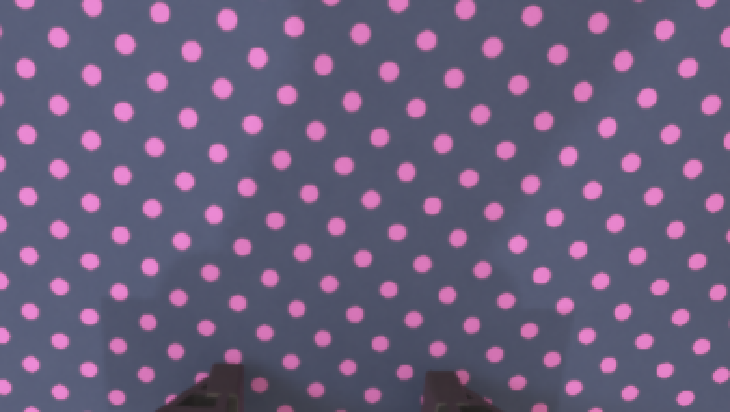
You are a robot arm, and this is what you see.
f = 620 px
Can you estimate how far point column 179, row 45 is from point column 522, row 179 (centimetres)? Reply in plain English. About 8.3 centimeters apart.
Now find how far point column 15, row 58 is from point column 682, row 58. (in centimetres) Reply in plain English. Around 14.6 centimeters.
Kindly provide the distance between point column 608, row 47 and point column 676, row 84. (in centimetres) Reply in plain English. About 1.8 centimeters, straight-line.
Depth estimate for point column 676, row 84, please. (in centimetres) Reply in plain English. About 14.8 centimeters.
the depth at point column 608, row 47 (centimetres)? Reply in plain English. 14.4 centimeters from the camera.
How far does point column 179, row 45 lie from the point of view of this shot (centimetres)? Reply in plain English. 13.3 centimeters or so.
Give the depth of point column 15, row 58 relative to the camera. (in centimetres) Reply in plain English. Roughly 12.9 centimeters.
